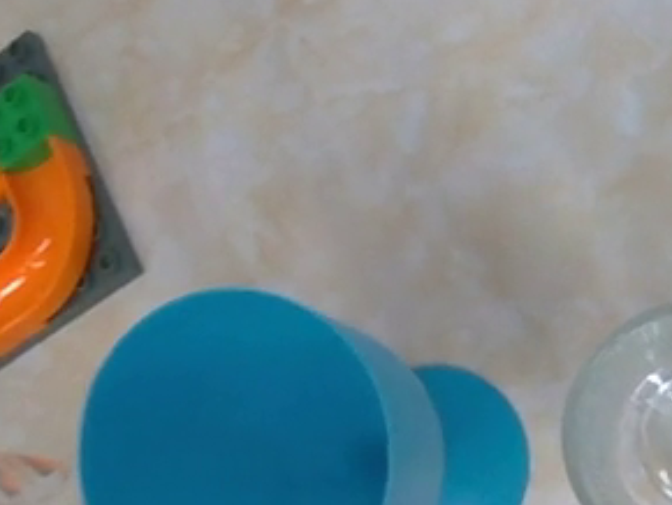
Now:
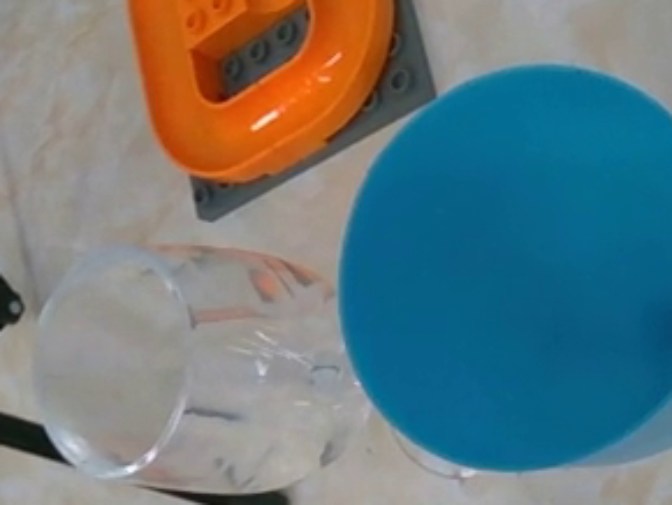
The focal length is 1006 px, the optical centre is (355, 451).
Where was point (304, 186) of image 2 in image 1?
[32, 362]
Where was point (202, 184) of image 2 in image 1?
out of view
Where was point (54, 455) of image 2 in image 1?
out of view
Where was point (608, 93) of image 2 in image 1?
[278, 304]
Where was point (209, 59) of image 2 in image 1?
out of view
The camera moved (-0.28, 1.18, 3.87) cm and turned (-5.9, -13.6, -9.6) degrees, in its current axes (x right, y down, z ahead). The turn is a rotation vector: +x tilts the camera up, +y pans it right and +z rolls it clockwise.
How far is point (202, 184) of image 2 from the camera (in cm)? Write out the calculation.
Match in image 1: out of view, so can't triangulate
Depth ≈ 46.4 cm
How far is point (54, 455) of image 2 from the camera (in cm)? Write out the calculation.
Match in image 1: out of view, so can't triangulate
Depth ≈ 40.5 cm
